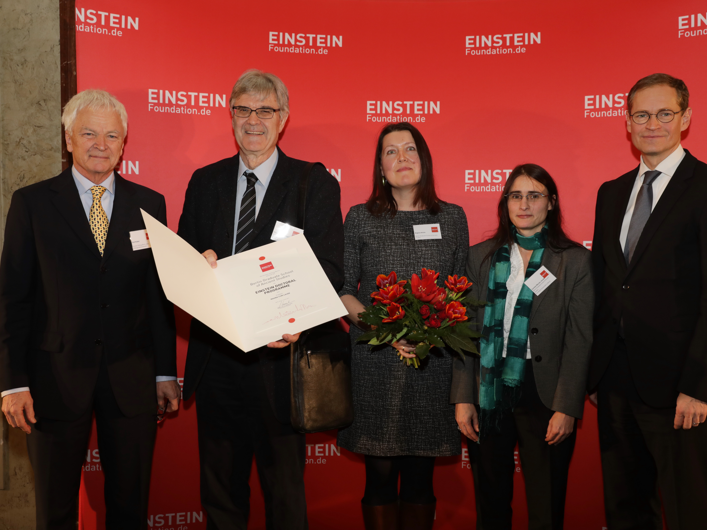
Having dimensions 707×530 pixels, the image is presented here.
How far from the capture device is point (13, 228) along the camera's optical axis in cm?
221

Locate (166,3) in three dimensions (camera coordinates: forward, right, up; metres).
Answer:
(3.12, -1.15, 1.62)

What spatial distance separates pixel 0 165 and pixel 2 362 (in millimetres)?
1614

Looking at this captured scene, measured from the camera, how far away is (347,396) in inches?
88.1

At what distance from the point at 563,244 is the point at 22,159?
3.24 meters

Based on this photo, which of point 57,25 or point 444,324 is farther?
point 57,25

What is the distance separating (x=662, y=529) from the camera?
2.36 meters

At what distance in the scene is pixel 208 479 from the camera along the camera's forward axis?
7.71ft

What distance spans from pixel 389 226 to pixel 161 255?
1.15m

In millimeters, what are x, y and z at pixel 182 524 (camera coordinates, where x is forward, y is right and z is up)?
(3233, -1092, -1666)

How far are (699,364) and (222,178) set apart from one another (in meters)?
2.25

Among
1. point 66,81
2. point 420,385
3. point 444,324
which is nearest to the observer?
point 444,324

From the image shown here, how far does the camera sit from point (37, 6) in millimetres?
3144

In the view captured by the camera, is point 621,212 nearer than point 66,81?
Yes

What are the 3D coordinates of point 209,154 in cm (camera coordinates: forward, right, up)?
(323, -92, 71)

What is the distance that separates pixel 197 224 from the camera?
96.6 inches

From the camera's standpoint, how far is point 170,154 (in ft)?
10.4

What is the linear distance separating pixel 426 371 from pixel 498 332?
405 millimetres

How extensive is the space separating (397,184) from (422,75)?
1118 mm

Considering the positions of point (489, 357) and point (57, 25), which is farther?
point (57, 25)

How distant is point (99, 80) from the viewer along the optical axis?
3.06m

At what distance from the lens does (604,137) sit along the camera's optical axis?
10.3 feet

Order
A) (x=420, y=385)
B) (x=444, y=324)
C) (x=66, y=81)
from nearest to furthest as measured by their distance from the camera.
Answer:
(x=444, y=324) → (x=420, y=385) → (x=66, y=81)
